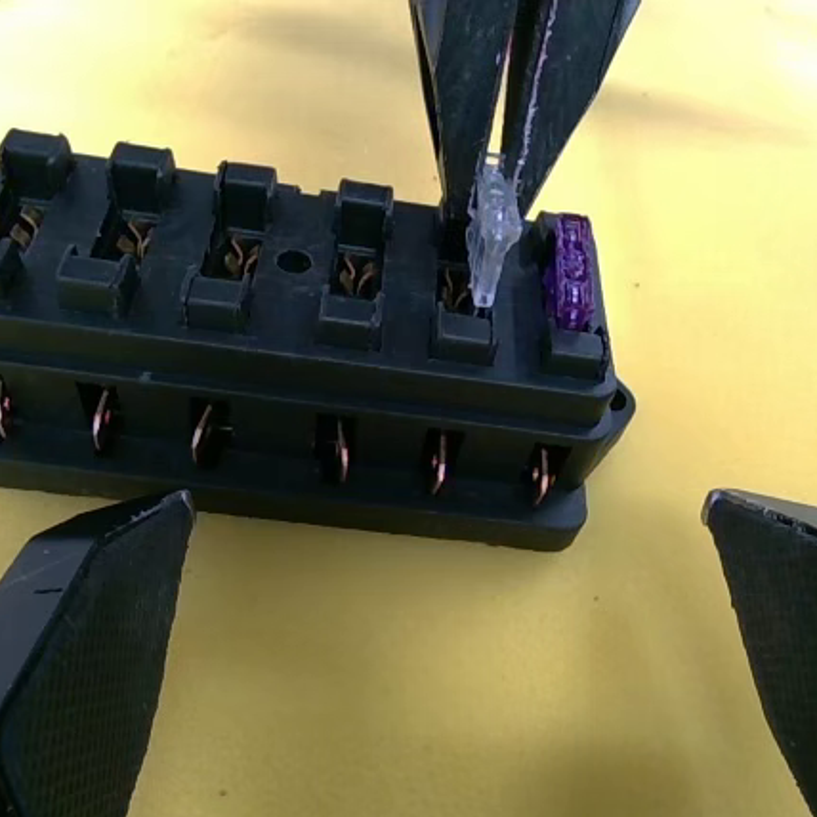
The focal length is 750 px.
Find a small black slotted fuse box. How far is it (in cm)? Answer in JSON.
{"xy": [147, 325], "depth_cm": 9.3}
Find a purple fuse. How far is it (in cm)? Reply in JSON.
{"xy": [567, 272], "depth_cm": 9.8}
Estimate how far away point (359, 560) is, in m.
0.110
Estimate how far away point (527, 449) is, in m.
0.103
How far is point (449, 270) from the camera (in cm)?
10.5
